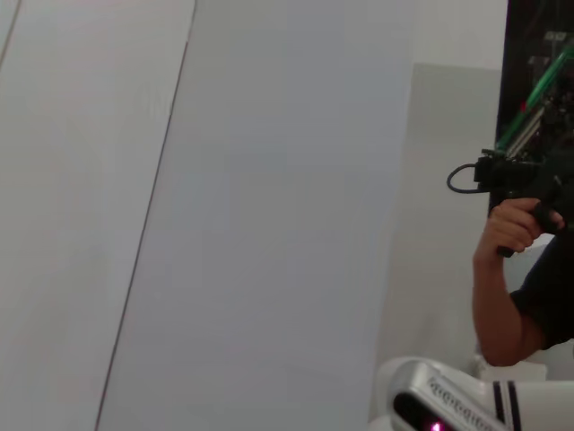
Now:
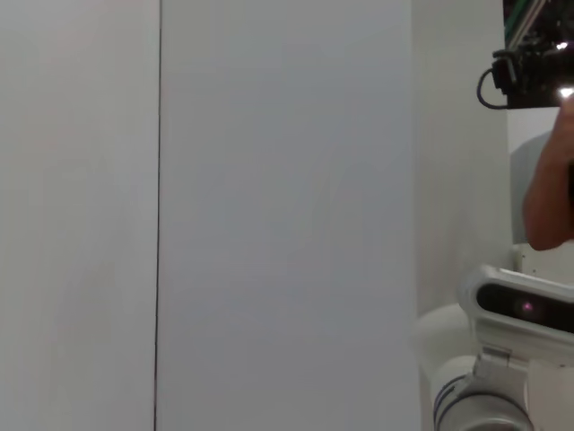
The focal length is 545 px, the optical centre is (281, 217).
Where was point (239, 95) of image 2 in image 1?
[236, 161]
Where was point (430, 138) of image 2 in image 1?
[409, 233]
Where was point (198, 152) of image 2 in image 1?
[187, 206]
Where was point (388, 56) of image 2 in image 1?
[379, 151]
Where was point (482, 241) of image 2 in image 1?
[445, 342]
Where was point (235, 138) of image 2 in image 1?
[224, 200]
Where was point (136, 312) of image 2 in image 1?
[93, 352]
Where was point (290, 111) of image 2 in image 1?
[280, 184]
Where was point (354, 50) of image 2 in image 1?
[349, 141]
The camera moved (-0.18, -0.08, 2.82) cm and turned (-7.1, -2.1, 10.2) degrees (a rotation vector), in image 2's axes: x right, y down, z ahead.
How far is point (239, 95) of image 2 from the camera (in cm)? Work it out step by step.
Match in image 1: (236, 161)
Lens distortion: small
Without the rotation = (236, 161) rotated by (7.1, 2.1, -10.2) degrees = (240, 99)
Parallax in y = 99 − 95 = 4 px, too small to triangulate
Depth by eye ≈ 76.5 cm
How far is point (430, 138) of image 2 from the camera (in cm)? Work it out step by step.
Match in image 1: (409, 233)
Lens distortion: small
Without the rotation = (409, 233) rotated by (7.1, 2.1, -10.2) degrees = (426, 140)
Parallax in x = 426 − 430 = -4 px, too small to triangulate
Depth by eye ≈ 148.9 cm
